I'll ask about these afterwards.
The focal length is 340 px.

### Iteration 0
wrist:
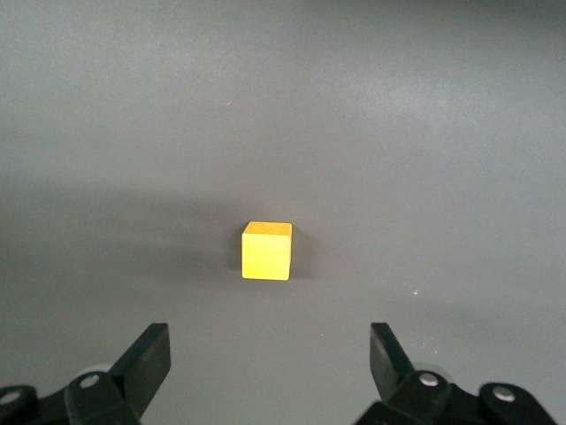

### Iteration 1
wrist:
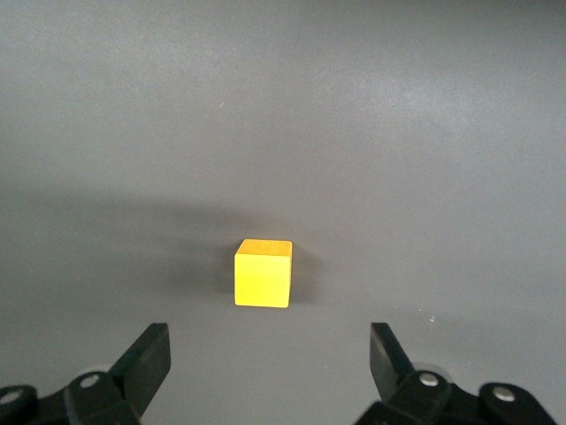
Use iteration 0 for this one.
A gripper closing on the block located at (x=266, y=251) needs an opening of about 5 cm.

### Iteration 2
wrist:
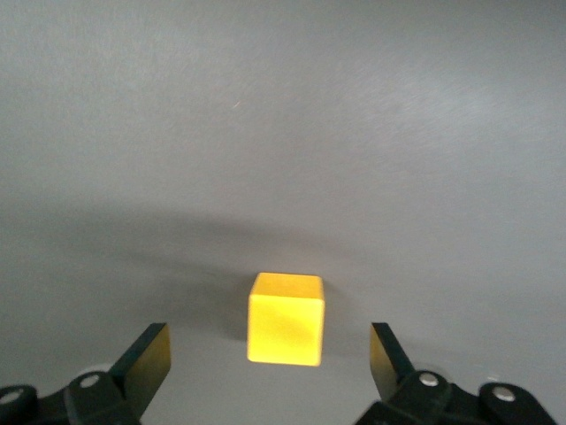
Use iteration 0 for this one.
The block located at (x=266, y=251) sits 36 cm from the camera.
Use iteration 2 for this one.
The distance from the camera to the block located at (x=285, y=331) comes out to 24 cm.
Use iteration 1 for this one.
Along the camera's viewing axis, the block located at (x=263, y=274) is 31 cm out.
